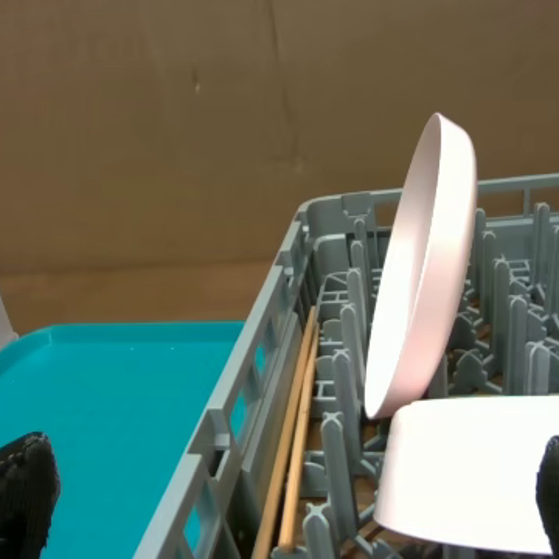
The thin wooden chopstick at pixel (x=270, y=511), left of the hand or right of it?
Left.
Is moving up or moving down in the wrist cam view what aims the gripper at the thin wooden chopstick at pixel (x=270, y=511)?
Down.
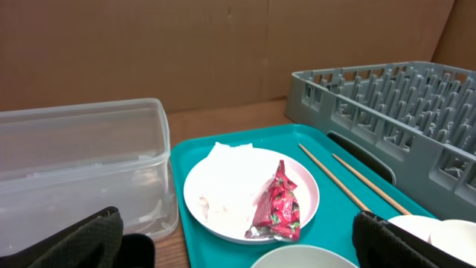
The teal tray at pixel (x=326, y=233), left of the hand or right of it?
Right.
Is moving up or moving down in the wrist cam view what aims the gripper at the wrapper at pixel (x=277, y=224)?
Down.
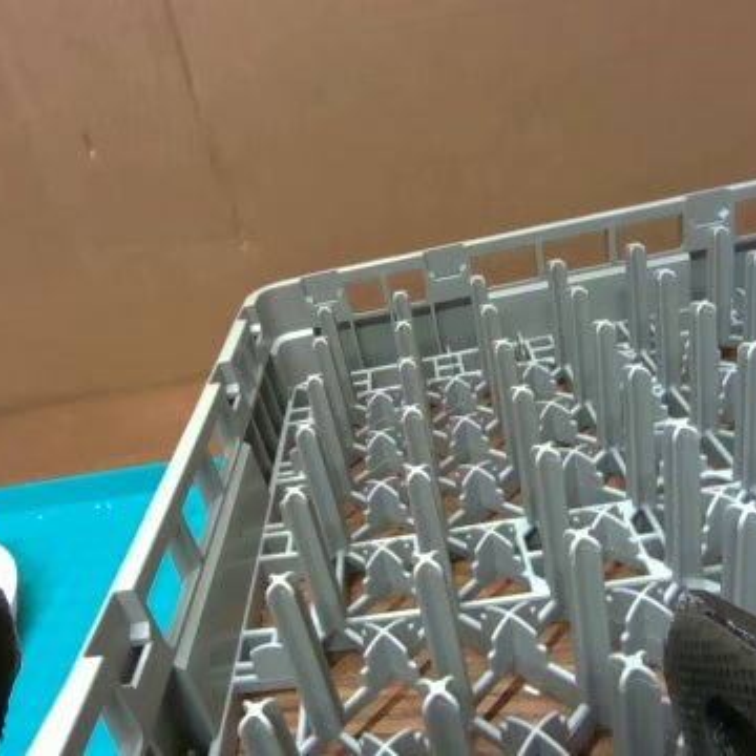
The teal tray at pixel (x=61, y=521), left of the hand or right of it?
Left.
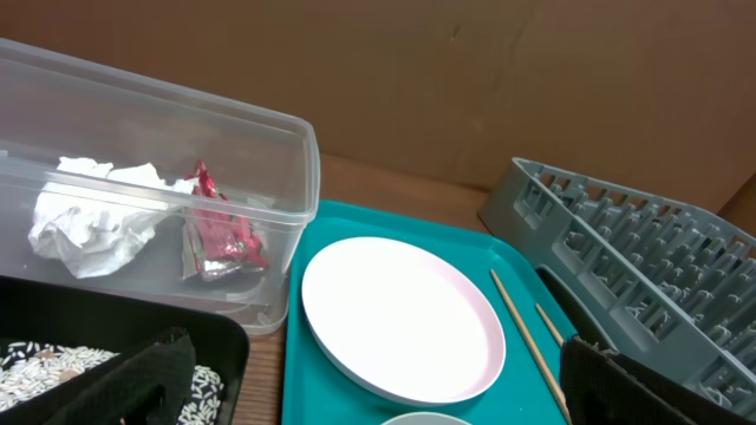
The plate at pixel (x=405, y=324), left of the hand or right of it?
Right.
